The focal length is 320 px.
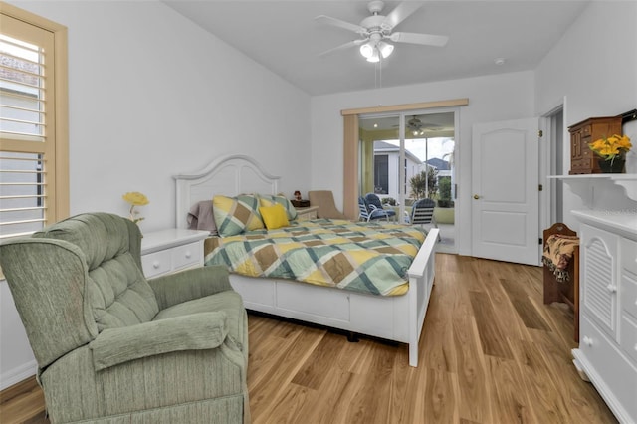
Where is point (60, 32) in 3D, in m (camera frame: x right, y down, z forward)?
(-1.62, -1.13, 2.01)

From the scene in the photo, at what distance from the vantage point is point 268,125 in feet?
14.1

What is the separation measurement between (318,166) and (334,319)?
3644mm

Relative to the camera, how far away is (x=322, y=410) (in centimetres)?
157

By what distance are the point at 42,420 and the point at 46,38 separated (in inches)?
83.1

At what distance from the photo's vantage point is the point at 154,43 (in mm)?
2693

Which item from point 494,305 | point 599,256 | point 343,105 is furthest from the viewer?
point 343,105

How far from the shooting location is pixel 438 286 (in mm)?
3428

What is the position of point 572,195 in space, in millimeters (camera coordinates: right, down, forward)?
(2481, -160, 3123)

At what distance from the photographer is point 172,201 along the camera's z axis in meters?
2.92

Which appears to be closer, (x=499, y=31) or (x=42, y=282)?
(x=42, y=282)

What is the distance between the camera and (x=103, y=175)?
230 centimetres

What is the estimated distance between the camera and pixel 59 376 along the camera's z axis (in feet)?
3.59

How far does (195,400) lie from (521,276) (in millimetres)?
3828

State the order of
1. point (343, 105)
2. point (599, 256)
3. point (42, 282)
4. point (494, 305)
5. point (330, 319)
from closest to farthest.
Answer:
point (42, 282) → point (599, 256) → point (330, 319) → point (494, 305) → point (343, 105)

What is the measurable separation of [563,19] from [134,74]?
12.6 ft

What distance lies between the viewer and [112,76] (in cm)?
237

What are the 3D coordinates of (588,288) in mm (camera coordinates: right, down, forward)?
(1444, 407, 1711)

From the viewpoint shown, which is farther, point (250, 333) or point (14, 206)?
point (250, 333)

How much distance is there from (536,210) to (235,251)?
3906mm

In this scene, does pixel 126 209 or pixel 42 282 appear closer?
pixel 42 282

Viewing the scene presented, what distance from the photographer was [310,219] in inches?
163

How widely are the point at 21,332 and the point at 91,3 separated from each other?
7.09ft
